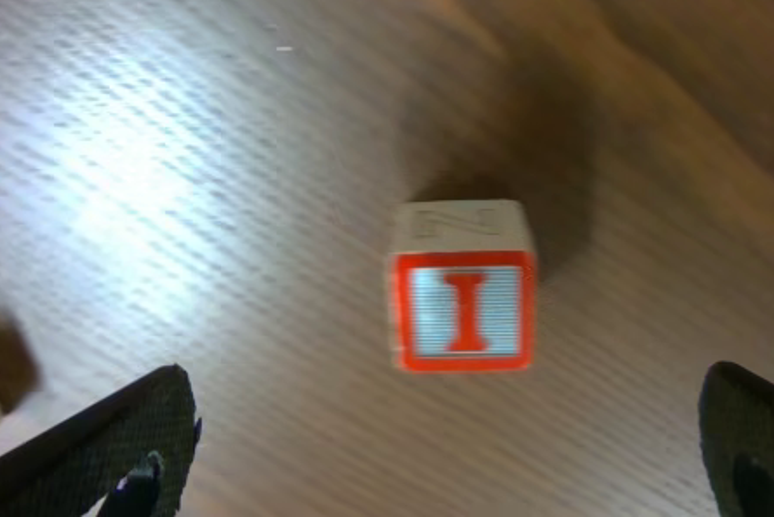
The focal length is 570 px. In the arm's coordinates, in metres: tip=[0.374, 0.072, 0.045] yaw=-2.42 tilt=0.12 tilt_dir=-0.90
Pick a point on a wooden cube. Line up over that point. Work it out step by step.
Wooden cube: at (461, 255)
Where the gripper would land: (437, 322)
Error right in the image ≈ 0.005 m
Error up in the image ≈ 0.016 m
Image right, in the arm's axes = (cos(yaw), sin(yaw)) = (cos(-2.42), sin(-2.42)) = (-0.751, -0.661)
Image up, in the arm's axes = (-sin(yaw), cos(yaw)) = (0.661, -0.751)
Move = error right × image right + error up × image up = 0.005 × (-0.751, -0.661) + 0.016 × (0.661, -0.751) = (0.007, -0.015) m
New position = tip + move = (0.374, 0.072) + (0.007, -0.015) = (0.381, 0.057) m
Length of the move = √(0.007² + (-0.015)²) = 0.017 m
Lined up already (within 0.02 m)? 0.017 < 0.02, so yes
